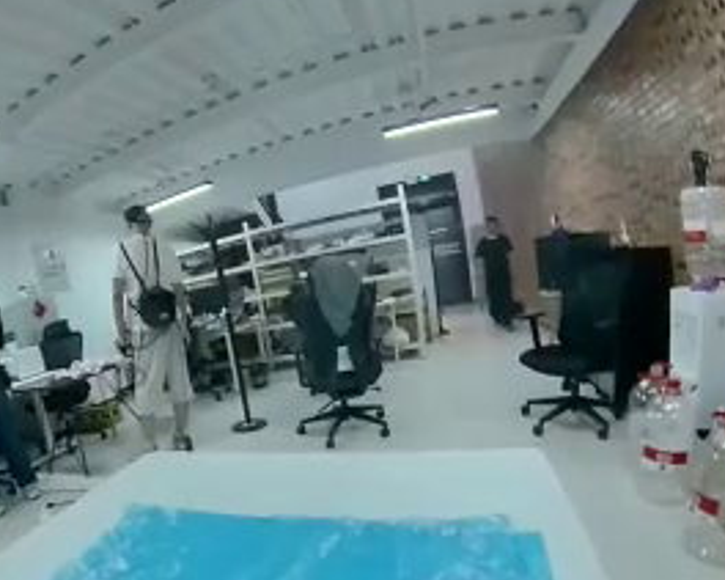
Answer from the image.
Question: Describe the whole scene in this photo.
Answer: The photo shows a bright indoor workspace with white shelving, desks and black wheeled office chairs. A few people are in the room, and a brick wall runs along the right side near some clear bottles with red caps. In the foreground is a white surface with a bright blue area on it.

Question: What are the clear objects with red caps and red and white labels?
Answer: Plastic bottles

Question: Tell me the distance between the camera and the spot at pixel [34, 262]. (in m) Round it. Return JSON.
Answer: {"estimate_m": 3.4}

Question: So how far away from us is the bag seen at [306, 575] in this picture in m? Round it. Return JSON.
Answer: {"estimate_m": 0.4}

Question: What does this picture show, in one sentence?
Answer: It shows an office or workshop space with people, rolling chairs and shelves, seen from over a white and blue surface.

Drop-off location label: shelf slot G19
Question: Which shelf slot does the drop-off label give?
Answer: G19

